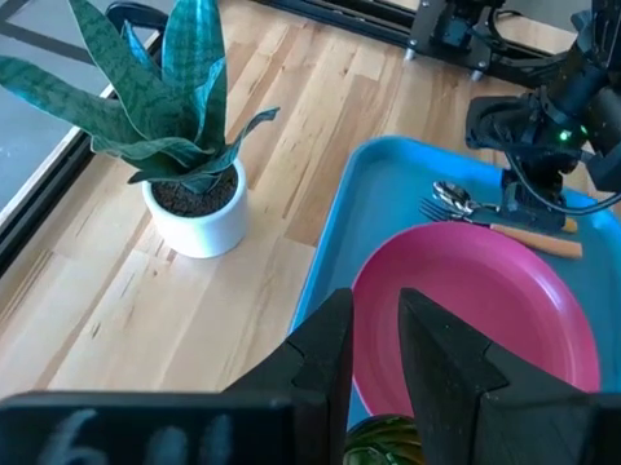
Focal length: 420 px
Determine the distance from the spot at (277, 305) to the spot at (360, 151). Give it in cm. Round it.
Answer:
Best guess: 21 centimeters.
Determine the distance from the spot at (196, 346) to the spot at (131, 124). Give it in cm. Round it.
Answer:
Best guess: 21 centimeters.
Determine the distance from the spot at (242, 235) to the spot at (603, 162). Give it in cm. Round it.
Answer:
Best guess: 34 centimeters.
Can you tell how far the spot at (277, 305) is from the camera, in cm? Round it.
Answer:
About 43 centimeters.
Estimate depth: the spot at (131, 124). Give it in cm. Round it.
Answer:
Somewhere near 34 centimeters.
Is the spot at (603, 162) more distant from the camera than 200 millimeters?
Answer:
Yes.
